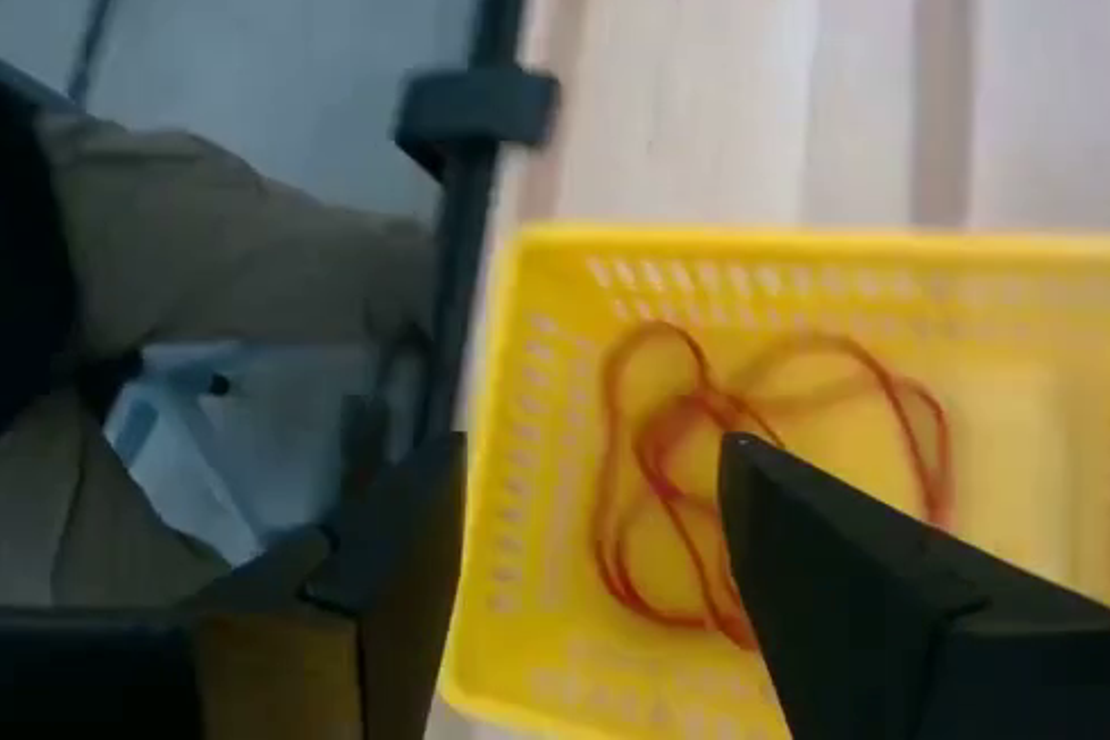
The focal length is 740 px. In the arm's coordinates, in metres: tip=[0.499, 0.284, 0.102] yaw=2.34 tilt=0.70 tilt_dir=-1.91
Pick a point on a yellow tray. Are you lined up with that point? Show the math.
Yellow tray: pixel (1070, 334)
Where the gripper would land if it went straight down: (696, 489)
Gap right in the picture: about 0.089 m
Gap up in the picture: about 0.032 m
Picture right, in the arm's axes = (cos(yaw), sin(yaw)) = (cos(2.34), sin(2.34)) = (-0.696, 0.718)
Picture up, in the arm's axes = (-sin(yaw), cos(yaw)) = (-0.718, -0.696)
Move = gap right * picture right + gap up * picture up = 0.089 * (-0.696, 0.718) + 0.032 * (-0.718, -0.696) = (-0.085, 0.042) m
Target = tip + move = (0.499, 0.284) + (-0.085, 0.042) = (0.414, 0.326) m
Distance to move = sqrt((-0.085)^2 + 0.042^2) = 0.095 m
Lined up (within 0.02 m)? 0.095 >= 0.02, so no
